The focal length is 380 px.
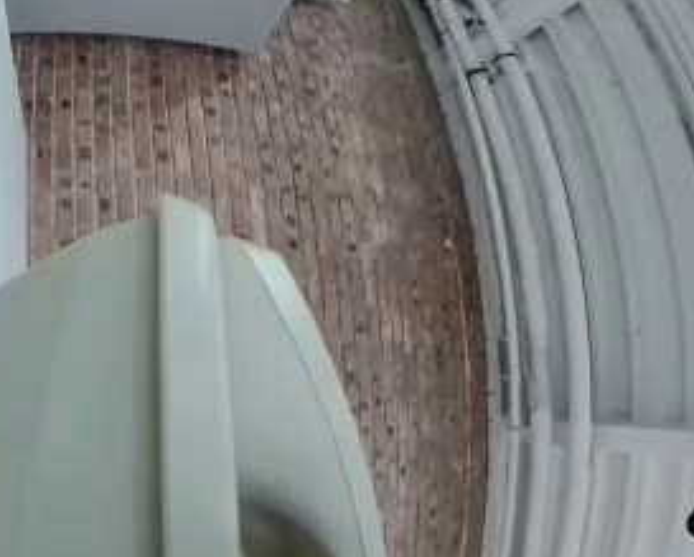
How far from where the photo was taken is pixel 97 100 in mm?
1007

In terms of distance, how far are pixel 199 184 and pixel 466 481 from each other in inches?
62.39

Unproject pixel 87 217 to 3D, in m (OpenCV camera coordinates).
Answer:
(-0.671, -0.207, 0.905)

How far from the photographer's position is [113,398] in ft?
0.177

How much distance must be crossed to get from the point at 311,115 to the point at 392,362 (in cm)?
94.1

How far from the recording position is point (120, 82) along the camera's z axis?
42.02 inches

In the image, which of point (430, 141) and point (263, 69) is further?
point (430, 141)

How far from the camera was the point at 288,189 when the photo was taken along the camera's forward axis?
1.332 meters

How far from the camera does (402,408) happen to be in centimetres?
143.8

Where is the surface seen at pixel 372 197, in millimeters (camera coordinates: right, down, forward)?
(99, -303, 1563)

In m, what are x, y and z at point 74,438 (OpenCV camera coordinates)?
(-0.044, 0.025, 0.048)

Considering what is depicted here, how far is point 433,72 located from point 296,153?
1.148 metres

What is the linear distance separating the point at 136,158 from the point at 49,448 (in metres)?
1.195

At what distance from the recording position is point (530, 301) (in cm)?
166.6

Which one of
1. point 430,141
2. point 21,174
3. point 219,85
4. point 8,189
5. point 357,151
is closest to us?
point 8,189

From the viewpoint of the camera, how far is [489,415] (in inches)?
69.87

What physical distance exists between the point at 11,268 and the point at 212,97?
90.1cm

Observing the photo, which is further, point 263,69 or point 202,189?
point 263,69

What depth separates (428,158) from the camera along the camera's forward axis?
6.063 ft

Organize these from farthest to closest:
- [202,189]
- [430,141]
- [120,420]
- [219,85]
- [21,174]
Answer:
[430,141] → [219,85] → [202,189] → [21,174] → [120,420]

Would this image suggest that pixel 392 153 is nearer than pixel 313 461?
No

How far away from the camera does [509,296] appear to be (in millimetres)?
1716

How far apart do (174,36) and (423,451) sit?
1696mm
